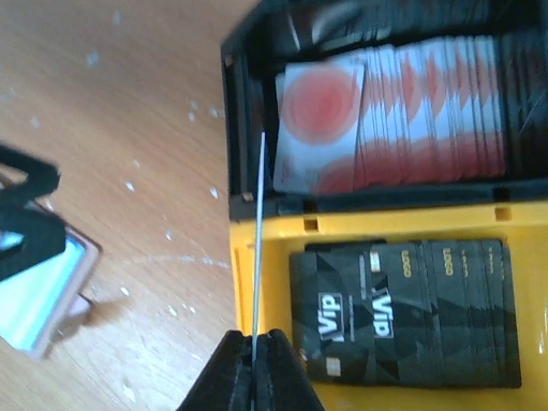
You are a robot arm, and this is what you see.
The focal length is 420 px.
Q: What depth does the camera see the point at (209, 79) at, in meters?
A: About 0.308 m
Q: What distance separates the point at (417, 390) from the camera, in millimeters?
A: About 261 mm
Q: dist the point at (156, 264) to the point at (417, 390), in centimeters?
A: About 19.5 cm
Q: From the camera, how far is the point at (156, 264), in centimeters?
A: About 31.0 cm
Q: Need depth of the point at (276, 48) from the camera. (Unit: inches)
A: About 10.8 in
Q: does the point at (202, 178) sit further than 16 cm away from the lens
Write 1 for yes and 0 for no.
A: 1
